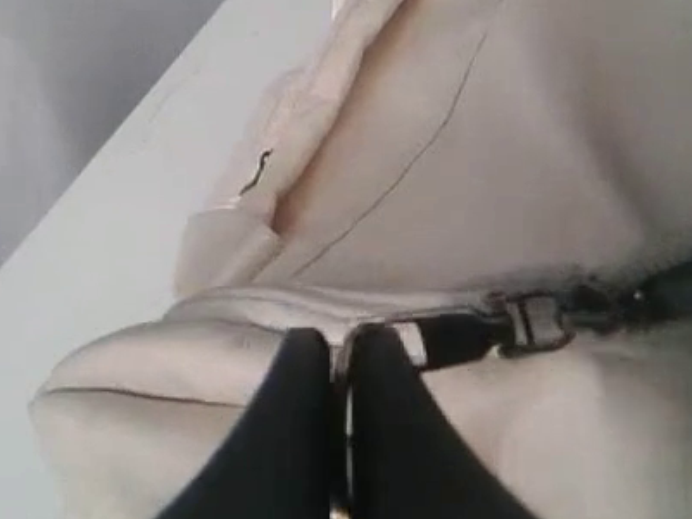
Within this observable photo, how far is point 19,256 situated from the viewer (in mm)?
590

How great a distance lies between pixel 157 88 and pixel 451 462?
0.584 meters

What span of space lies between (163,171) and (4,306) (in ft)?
0.445

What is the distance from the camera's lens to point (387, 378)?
10.1 centimetres

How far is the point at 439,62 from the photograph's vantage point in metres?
0.379

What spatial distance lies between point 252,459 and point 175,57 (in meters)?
0.639

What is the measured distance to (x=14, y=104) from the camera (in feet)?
1.971

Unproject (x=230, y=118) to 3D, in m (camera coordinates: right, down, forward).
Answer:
(-0.076, -0.092, 0.546)

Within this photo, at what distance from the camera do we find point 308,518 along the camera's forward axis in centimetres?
7.8

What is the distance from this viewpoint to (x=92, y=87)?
63.9 centimetres

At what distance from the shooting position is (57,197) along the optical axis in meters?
0.650

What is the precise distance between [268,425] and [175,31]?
0.631 meters

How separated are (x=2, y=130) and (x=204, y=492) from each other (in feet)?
1.913

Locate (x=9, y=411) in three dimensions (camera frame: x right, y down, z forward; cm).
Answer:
(-19.0, 8.5, 49.1)

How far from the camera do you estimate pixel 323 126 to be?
40.1cm

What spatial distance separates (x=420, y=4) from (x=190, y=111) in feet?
0.748

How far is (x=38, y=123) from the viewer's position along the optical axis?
0.618m

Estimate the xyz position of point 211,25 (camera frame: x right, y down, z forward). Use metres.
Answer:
(-0.104, -0.181, 0.641)
